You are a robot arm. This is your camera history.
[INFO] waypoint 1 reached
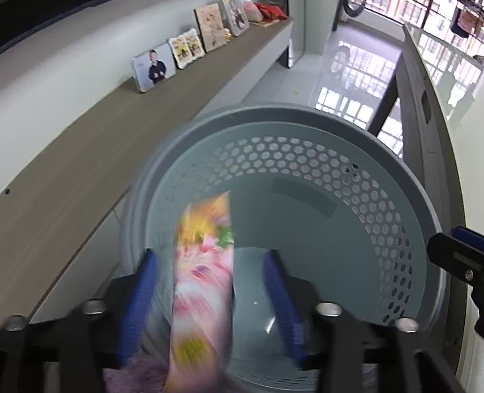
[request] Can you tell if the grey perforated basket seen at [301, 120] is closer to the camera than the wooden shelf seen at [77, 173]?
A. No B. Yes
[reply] B.
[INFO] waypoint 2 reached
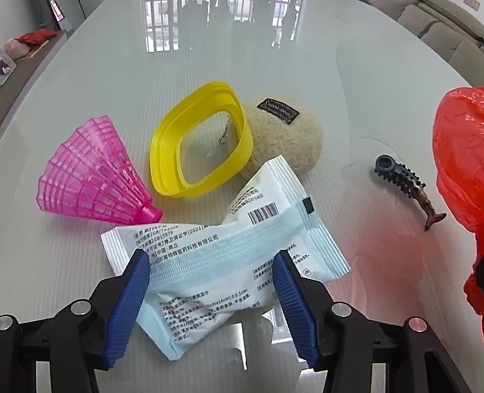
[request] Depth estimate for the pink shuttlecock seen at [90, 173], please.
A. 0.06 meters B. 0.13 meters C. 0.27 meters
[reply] B.
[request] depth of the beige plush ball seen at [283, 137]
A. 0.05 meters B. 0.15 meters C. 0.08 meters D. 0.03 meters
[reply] B.
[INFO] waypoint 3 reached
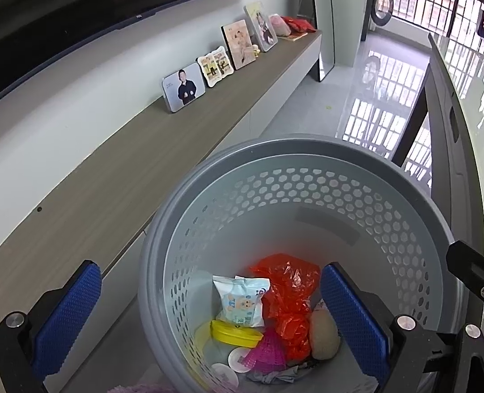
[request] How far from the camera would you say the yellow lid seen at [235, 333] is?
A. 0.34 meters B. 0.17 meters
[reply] A.
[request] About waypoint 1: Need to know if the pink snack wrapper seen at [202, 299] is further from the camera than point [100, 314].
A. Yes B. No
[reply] A.
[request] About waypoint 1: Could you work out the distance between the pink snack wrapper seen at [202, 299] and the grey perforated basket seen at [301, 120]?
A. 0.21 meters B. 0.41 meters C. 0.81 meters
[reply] A.
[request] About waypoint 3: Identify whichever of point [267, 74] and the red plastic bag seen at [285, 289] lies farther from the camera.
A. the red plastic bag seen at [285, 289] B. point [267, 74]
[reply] B.
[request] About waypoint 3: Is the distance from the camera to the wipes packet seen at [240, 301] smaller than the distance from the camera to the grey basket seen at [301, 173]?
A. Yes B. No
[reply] B.
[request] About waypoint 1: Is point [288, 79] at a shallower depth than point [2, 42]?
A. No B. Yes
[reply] A.
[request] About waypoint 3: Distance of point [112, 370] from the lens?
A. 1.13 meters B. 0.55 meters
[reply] B.
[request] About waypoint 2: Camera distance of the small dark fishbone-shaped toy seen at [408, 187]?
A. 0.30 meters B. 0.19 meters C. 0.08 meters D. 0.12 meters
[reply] B.
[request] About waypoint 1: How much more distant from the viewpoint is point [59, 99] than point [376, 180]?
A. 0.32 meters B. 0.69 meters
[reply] A.
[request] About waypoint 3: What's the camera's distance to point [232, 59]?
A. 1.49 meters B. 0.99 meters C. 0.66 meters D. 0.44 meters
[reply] B.
